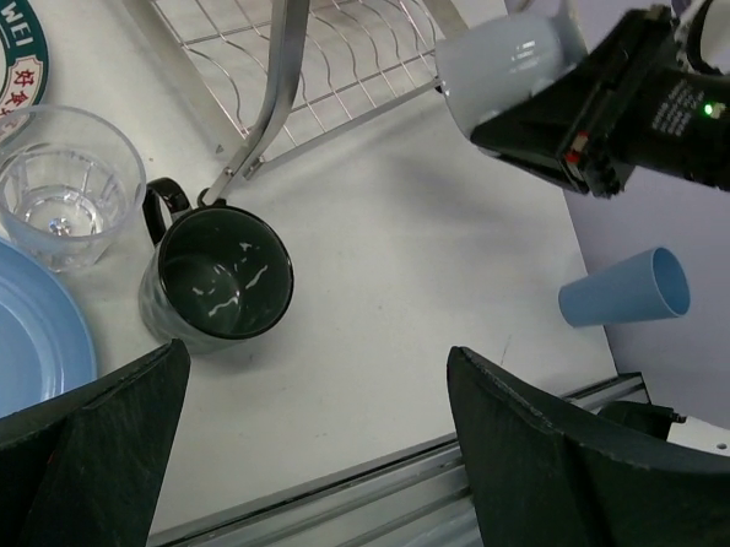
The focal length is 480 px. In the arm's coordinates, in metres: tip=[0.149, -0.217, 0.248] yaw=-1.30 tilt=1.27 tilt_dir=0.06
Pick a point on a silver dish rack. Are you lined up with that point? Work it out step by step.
Silver dish rack: at (279, 74)
Where the gripper would land if it went straight down: (139, 408)
Error right in the picture ~ 0.014 m
Error up in the picture ~ 0.176 m
Picture right, in the arm's axes = (cos(yaw), sin(yaw)) = (cos(-1.30), sin(-1.30)) = (0.267, -0.964)
Picture up, in the arm's axes = (-sin(yaw), cos(yaw)) = (0.964, 0.267)
Move = error right * picture right + error up * picture up = 0.014 * (0.267, -0.964) + 0.176 * (0.964, 0.267) = (0.173, 0.033) m
Goal = tip + move = (0.149, -0.217) + (0.173, 0.033) = (0.322, -0.184) m
Distance to move = sqrt(0.173**2 + 0.033**2) = 0.176 m
Lined up (within 0.02 m)? 0.176 >= 0.02, so no
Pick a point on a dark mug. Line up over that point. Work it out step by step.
Dark mug: at (216, 288)
Where the gripper would land if it went straight down: (139, 408)
Error right in the picture ~ 0.045 m
Error up in the picture ~ 0.098 m
Picture right, in the arm's axes = (cos(yaw), sin(yaw)) = (cos(-1.30), sin(-1.30)) = (0.267, -0.964)
Picture up, in the arm's axes = (-sin(yaw), cos(yaw)) = (0.964, 0.267)
Move = error right * picture right + error up * picture up = 0.045 * (0.267, -0.964) + 0.098 * (0.964, 0.267) = (0.106, -0.017) m
Goal = tip + move = (0.149, -0.217) + (0.106, -0.017) = (0.255, -0.234) m
Distance to move = sqrt(0.106**2 + (-0.017)**2) = 0.107 m
Lined up already (within 0.02 m)? 0.107 >= 0.02, so no
